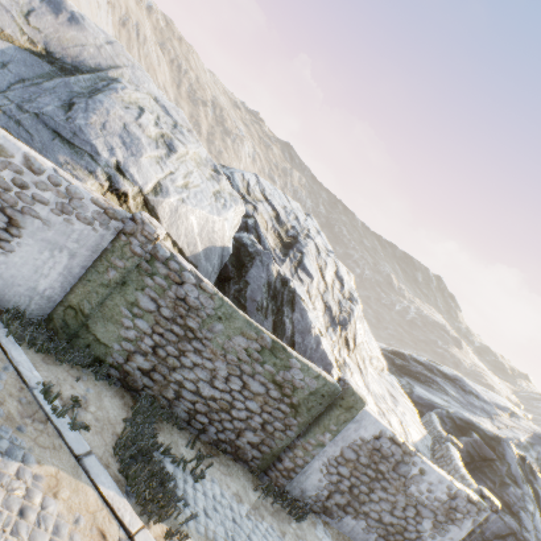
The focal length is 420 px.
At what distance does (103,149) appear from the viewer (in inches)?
358

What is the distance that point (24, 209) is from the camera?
738 cm

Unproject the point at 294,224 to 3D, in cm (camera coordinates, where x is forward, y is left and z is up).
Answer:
(2046, -110, 222)

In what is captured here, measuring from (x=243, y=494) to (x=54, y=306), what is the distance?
228 inches

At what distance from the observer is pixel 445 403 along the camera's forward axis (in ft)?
89.9

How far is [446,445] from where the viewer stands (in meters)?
18.1

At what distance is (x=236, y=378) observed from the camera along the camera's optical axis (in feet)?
31.7

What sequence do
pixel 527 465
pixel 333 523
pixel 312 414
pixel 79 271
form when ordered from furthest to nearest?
pixel 527 465 > pixel 333 523 > pixel 312 414 > pixel 79 271

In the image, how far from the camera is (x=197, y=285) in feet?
29.0

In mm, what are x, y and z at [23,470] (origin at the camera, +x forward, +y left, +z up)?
(5717, 3462, -2783)

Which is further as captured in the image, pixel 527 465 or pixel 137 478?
pixel 527 465

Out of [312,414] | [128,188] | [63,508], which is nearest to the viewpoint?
[63,508]

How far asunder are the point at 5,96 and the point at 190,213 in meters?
4.78

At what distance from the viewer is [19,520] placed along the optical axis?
5.15 m

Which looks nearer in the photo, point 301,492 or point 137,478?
point 137,478

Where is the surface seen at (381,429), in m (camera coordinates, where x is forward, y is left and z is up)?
(10.94, -2.73, -3.95)

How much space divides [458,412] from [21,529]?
2411cm

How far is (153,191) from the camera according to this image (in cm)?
977

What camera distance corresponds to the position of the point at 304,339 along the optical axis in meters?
12.4

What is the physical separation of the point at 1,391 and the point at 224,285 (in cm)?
705

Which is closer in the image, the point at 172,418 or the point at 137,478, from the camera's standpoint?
the point at 137,478

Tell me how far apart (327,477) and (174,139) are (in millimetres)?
10010

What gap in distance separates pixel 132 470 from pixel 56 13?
1227 cm
